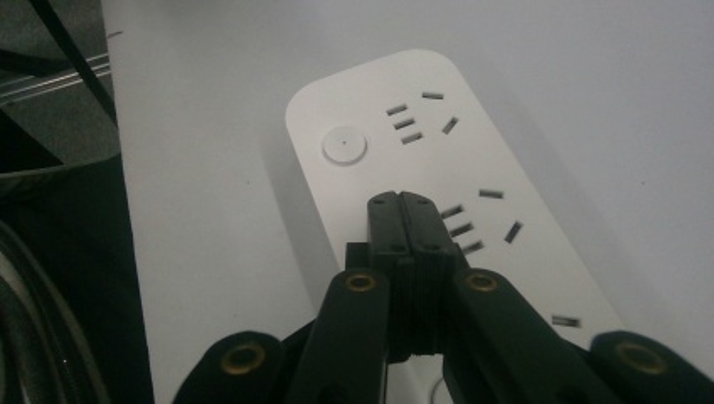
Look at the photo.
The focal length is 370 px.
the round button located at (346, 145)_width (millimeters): 15
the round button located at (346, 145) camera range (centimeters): 12.5
